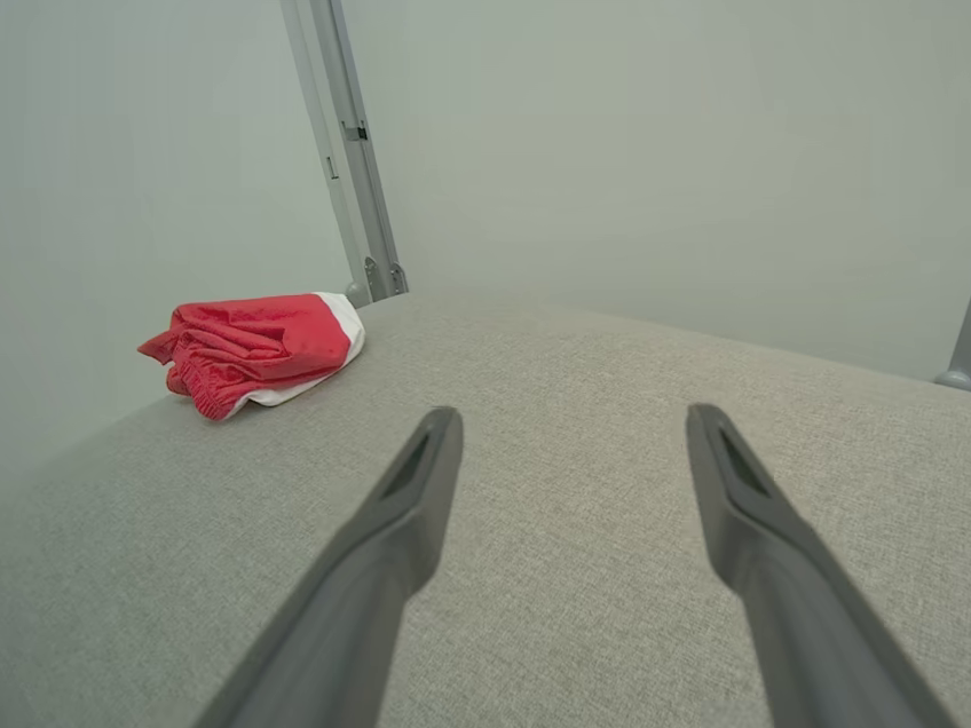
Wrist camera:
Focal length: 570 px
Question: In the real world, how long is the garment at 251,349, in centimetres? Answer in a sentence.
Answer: The overall length of the garment at 251,349 works out to 16 centimetres.

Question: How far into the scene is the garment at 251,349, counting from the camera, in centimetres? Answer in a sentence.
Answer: Along the camera's viewing axis, the garment at 251,349 is 45 centimetres out.

